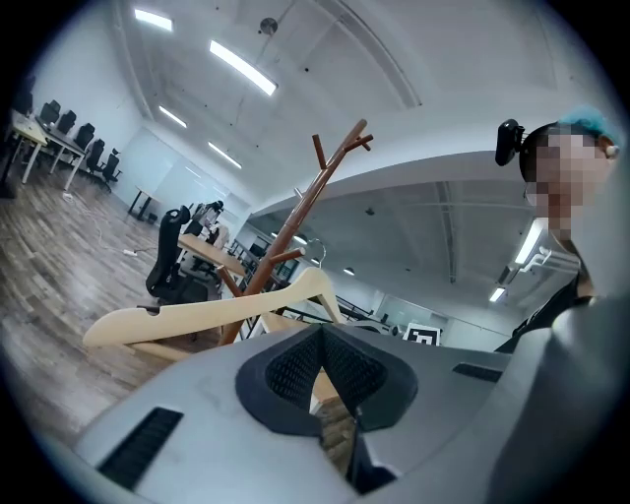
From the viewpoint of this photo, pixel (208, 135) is 3.43 m away.
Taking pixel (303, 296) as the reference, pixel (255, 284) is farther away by 0.12 m.
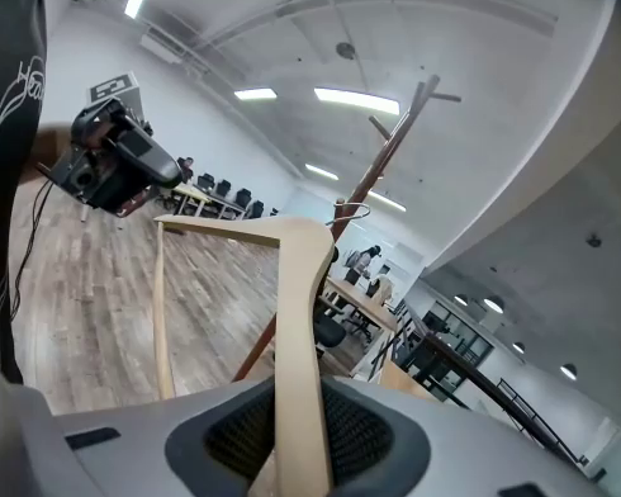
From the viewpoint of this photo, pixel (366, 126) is 3.54 m away.
